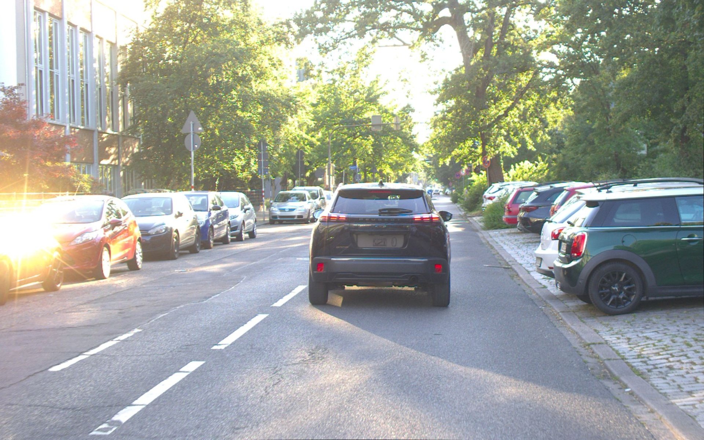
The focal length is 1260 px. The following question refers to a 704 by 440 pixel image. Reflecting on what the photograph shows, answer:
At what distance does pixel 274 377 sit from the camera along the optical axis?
384 inches

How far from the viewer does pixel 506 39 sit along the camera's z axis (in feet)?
204

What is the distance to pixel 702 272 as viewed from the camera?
14461 millimetres

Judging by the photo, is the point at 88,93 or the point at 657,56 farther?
the point at 88,93

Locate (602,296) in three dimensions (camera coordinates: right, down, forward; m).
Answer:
(2.94, 0.94, 14.64)

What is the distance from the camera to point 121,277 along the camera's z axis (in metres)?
21.5

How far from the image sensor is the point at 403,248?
1472 centimetres

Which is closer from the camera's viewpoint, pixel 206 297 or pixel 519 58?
pixel 206 297

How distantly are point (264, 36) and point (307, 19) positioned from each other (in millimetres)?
2889

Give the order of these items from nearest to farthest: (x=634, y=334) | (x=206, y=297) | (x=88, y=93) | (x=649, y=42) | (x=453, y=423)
(x=453, y=423) → (x=634, y=334) → (x=206, y=297) → (x=649, y=42) → (x=88, y=93)

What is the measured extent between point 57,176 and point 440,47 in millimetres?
22597

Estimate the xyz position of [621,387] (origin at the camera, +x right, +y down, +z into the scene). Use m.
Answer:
(2.14, 1.35, 9.90)

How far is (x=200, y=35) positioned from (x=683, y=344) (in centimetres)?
5065

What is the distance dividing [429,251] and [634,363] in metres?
3.99

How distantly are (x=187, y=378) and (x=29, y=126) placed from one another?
96.0 ft

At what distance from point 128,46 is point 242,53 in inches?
348

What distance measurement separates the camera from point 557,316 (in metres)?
14.9

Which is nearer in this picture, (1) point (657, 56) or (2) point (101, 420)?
(2) point (101, 420)

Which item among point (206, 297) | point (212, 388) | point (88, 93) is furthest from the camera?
point (88, 93)

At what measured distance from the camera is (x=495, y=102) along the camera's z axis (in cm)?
6287

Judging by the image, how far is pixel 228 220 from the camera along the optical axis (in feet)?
109

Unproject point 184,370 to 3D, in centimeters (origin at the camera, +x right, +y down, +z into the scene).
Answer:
(-134, 125, 1021)

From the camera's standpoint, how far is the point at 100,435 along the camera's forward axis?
7.59 m
